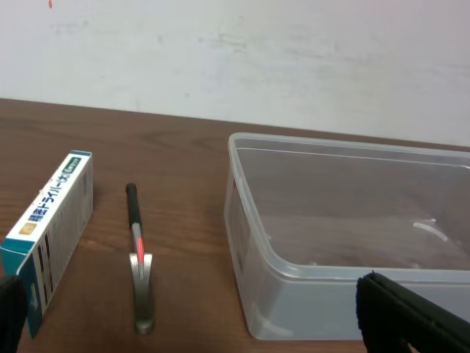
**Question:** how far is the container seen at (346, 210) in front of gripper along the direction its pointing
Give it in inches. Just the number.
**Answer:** 10.9

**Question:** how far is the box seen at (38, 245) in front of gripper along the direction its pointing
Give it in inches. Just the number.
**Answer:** 4.0

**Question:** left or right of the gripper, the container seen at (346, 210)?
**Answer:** right

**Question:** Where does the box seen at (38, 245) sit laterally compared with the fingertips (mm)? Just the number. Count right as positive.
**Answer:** -109

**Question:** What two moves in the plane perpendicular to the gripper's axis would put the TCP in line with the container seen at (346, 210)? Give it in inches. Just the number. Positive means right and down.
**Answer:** [7.3, 5.7]

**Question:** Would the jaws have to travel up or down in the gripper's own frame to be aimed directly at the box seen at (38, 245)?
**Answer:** down

